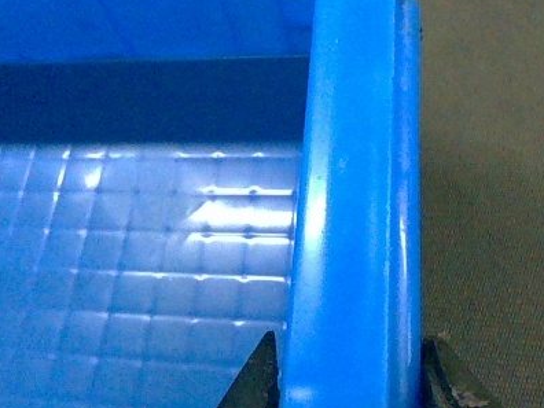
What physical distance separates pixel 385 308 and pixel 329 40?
48 mm

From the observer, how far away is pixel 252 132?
29.0 centimetres

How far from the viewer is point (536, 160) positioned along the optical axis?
0.300 m

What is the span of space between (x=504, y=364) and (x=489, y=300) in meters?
0.032

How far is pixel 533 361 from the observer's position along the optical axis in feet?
0.781

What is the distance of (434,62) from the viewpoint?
35.3 centimetres

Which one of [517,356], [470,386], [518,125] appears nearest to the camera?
[470,386]

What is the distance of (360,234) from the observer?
81 mm

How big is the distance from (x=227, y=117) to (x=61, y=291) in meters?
0.121

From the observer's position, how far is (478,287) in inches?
10.29

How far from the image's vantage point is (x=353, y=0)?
9.9cm

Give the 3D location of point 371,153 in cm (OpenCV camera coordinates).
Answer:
(1.6, -0.8, 8.6)

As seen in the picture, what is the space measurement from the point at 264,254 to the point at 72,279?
9.5cm

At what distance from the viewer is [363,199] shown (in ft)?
0.273

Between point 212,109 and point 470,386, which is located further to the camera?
point 212,109

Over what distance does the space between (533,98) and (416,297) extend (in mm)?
281

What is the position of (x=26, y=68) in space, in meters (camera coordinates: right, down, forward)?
(-0.144, -0.080, 0.332)

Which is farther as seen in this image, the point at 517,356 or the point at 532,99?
the point at 532,99

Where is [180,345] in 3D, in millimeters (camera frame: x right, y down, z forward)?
(-41, 64, 249)

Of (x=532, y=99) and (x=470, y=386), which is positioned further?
(x=532, y=99)

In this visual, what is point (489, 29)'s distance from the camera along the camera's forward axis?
362 millimetres

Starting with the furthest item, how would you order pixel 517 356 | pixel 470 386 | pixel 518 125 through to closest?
pixel 518 125, pixel 517 356, pixel 470 386

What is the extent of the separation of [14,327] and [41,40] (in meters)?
0.158
